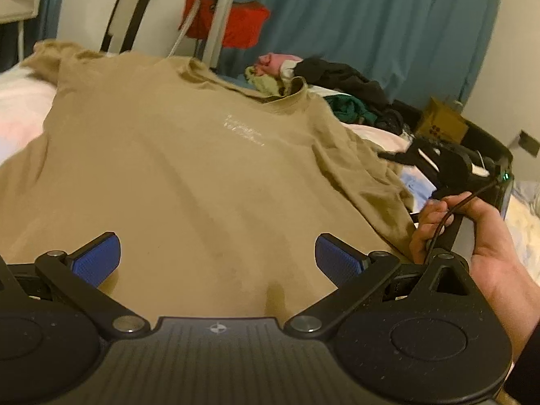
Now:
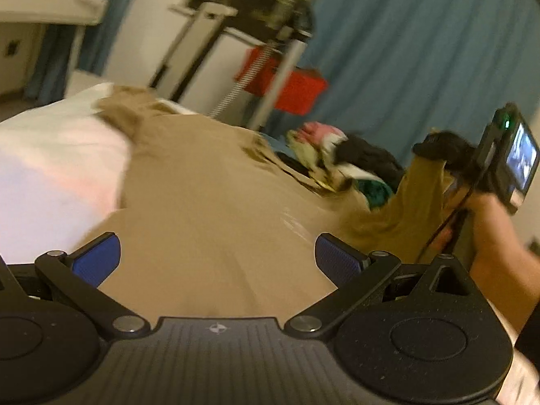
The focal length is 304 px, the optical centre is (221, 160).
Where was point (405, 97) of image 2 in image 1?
[356, 13]
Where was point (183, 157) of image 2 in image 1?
[109, 88]
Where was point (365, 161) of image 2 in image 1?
[328, 79]
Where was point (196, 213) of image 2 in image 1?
[122, 129]
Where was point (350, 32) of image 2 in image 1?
out of view
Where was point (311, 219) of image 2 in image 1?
[258, 121]
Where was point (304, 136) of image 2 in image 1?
[261, 69]
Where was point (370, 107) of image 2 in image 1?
[323, 29]
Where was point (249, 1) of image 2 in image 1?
out of view
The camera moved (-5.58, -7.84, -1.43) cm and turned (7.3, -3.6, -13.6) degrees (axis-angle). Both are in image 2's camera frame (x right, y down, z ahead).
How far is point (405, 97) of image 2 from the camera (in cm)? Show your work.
In image 1: (356, 13)
Lens distortion: too large to triangulate
Estimated depth ≈ 165.0 cm
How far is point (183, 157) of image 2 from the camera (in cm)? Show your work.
In image 1: (109, 88)
Lens distortion: too large to triangulate
Estimated depth ≈ 44.1 cm
